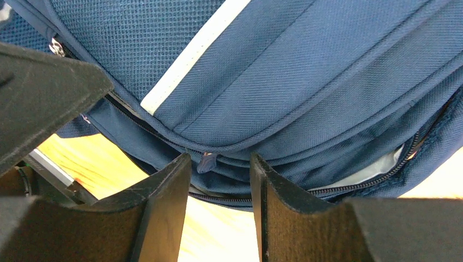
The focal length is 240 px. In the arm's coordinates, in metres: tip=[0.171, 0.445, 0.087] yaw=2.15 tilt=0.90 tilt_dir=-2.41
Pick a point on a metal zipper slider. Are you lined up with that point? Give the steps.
Metal zipper slider: pixel (208, 163)
Where the gripper would land if lowered straight down: (221, 159)
Error right in the image ~ -0.009 m
Error up in the image ~ -0.003 m
Image right, in the arm's axes = (cos(yaw), sin(yaw)) = (cos(2.15), sin(2.15)) = (-0.547, 0.837)
Image up, in the arm's axes = (-sin(yaw), cos(yaw)) = (-0.837, -0.547)
Move = error right * image right + error up * image up = -0.009 * (-0.547, 0.837) + (-0.003) * (-0.837, -0.547) = (0.007, -0.006) m
Goal = tip + move = (0.171, 0.445) + (0.007, -0.006) = (0.178, 0.439) m
Distance to move = sqrt(0.007**2 + (-0.006)**2) = 0.009 m
Lined up (within 0.02 m)? 0.009 < 0.02, so yes
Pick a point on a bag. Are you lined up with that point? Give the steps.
Bag: pixel (315, 84)
Where the gripper would land if lowered straight down: (221, 159)
Error right in the image ~ 0.052 m
Error up in the image ~ 0.039 m
Image right, in the arm's axes = (cos(yaw), sin(yaw)) = (cos(2.15), sin(2.15)) = (-0.547, 0.837)
Image up, in the arm's axes = (-sin(yaw), cos(yaw)) = (-0.837, -0.547)
Move = error right * image right + error up * image up = 0.052 * (-0.547, 0.837) + 0.039 * (-0.837, -0.547) = (-0.061, 0.022) m
Goal = tip + move = (0.171, 0.445) + (-0.061, 0.022) = (0.110, 0.467) m
Distance to move = sqrt((-0.061)**2 + 0.022**2) = 0.065 m
Lined up (within 0.02 m)? 0.065 >= 0.02, so no
